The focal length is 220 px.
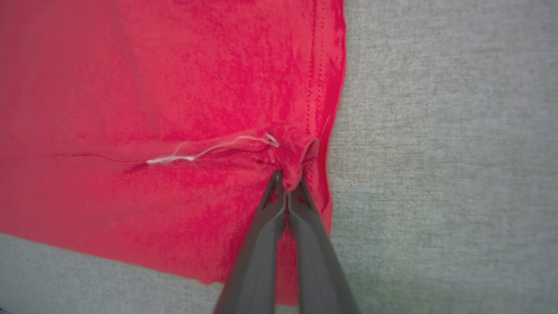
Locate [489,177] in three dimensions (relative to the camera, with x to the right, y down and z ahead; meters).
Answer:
(0.087, 0.009, 0.085)

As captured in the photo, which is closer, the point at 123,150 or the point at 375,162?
the point at 375,162

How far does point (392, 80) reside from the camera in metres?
0.097

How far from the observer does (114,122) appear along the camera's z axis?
0.129 meters

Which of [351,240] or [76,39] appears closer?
[351,240]

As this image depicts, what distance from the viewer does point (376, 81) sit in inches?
3.87

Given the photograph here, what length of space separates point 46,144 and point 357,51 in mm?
208

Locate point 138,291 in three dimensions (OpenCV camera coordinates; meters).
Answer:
(-0.085, 0.083, 0.126)

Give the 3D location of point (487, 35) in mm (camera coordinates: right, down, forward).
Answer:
(93, -53, 90)

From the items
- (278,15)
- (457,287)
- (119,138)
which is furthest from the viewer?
(119,138)

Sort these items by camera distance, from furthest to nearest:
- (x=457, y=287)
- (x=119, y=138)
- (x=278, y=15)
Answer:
(x=119, y=138), (x=278, y=15), (x=457, y=287)

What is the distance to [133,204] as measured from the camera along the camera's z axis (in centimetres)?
12.1

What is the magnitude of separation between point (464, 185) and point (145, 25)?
0.185 meters

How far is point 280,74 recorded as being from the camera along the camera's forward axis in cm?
10.5

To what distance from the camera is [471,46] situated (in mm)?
91

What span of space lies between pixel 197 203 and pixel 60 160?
10.7cm

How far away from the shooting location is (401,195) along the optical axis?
3.62 inches

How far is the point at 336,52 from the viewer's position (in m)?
0.100

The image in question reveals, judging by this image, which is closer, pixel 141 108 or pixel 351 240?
pixel 351 240

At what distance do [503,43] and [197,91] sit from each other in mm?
147

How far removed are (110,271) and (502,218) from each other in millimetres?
210

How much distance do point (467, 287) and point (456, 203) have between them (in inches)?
1.37

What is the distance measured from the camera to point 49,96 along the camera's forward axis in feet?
0.476
